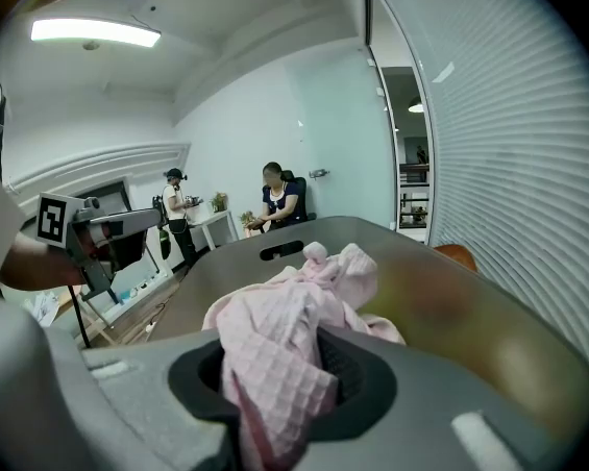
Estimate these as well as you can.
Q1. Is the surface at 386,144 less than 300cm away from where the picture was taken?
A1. yes

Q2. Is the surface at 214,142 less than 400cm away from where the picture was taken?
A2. yes

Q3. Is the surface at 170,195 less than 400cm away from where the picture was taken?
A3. yes

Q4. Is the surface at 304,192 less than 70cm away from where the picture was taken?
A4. no

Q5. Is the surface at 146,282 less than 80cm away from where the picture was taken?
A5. no

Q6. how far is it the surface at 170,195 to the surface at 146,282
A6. It comes to 163.7cm.

